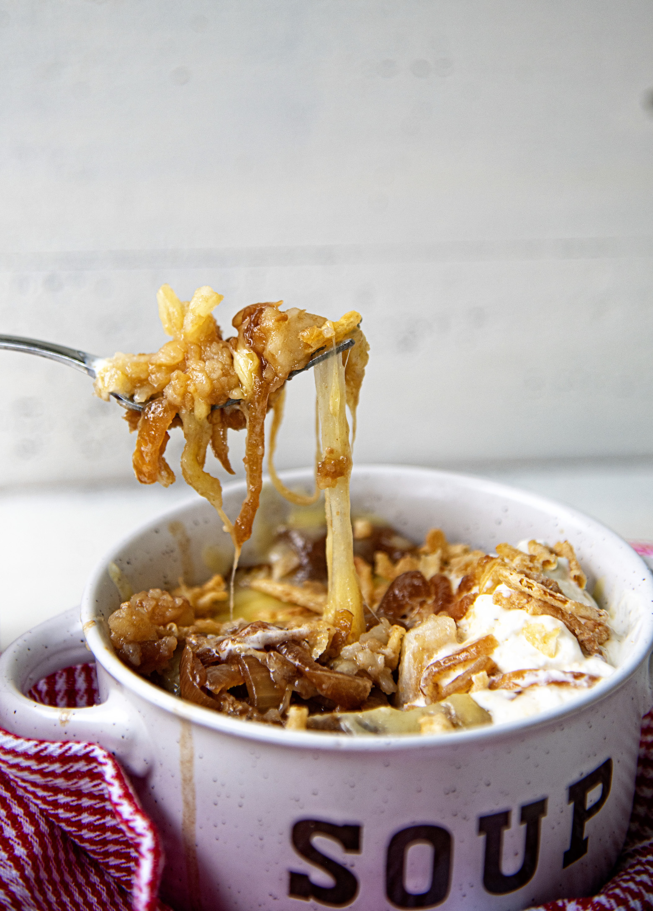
### Which is the more faraway one, the stretched cheese strand at <338, 495> or the spot at pixel <216, 750>?
the stretched cheese strand at <338, 495>

### distance from the stretched cheese strand at <338, 495> to the spot at pixel <332, 463>? Use m.
0.007 metres

### Depth estimate for the spot at pixel <94, 729>, please. Use m.
0.212 metres

### camera to the spot at pixel <332, 463> distance pls
Use m.
0.250 metres

